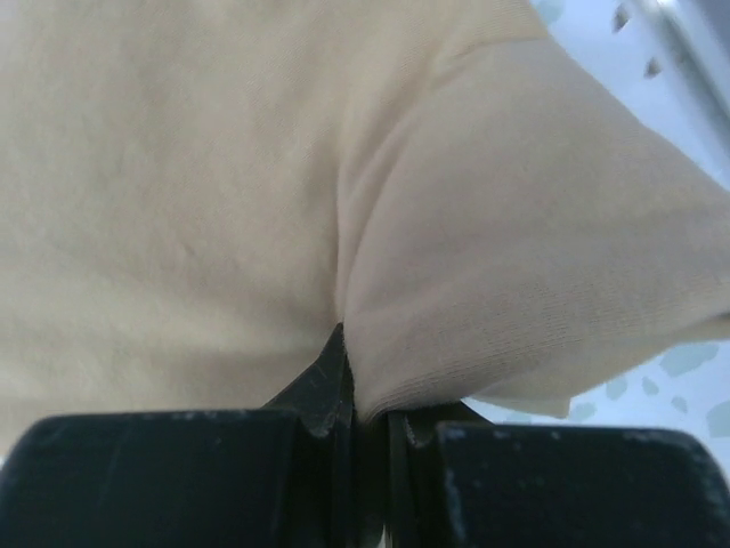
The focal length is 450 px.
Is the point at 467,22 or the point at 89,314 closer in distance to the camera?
the point at 467,22

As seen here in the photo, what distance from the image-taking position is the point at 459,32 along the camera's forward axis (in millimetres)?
139

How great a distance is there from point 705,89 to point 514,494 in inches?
7.67

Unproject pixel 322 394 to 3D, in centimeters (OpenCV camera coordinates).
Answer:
(-1.0, 2.2, 8.8)

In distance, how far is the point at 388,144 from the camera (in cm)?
13.5

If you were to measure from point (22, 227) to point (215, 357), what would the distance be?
0.275 feet

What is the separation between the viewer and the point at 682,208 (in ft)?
0.378

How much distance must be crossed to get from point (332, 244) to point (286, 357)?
0.144 ft

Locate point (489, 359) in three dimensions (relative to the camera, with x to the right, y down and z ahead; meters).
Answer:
(0.023, 0.016, 0.090)

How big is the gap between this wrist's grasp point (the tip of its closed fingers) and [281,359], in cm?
3.5

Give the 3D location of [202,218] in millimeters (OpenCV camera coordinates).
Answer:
(-60, -22, 156)

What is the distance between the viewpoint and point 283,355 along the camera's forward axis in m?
0.161

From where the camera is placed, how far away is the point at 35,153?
0.513ft

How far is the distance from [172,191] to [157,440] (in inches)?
5.59

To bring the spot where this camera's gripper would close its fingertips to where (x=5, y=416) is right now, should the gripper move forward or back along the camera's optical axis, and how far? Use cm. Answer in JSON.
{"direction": "forward", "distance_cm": 2.0}

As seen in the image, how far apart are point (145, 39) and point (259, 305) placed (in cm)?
9.8

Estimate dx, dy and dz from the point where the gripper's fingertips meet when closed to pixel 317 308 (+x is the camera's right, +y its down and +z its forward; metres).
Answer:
(-0.018, -0.008, 0.006)

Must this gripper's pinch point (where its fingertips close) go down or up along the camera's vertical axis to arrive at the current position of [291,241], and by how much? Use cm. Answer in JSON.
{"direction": "up", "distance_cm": 3.1}

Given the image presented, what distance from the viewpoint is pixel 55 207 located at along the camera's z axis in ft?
0.522

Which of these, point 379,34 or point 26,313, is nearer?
point 379,34

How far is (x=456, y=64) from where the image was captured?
13.8 centimetres

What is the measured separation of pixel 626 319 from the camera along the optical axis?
0.096 m

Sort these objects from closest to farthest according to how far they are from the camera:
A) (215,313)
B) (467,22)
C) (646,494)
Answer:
(646,494) → (467,22) → (215,313)

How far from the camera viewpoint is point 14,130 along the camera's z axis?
6.09 inches

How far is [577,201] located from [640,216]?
1.6cm

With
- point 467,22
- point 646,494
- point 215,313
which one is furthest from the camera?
point 215,313

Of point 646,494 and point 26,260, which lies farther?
point 26,260
